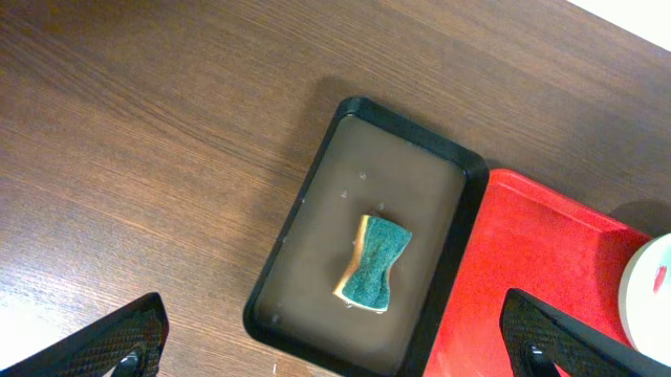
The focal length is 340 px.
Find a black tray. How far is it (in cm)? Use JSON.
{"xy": [358, 106], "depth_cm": 39.2}
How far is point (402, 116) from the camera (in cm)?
38.2
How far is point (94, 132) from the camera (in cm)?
35.4
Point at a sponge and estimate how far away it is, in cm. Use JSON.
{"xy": [383, 239], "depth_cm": 36.4}
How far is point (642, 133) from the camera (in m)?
0.489
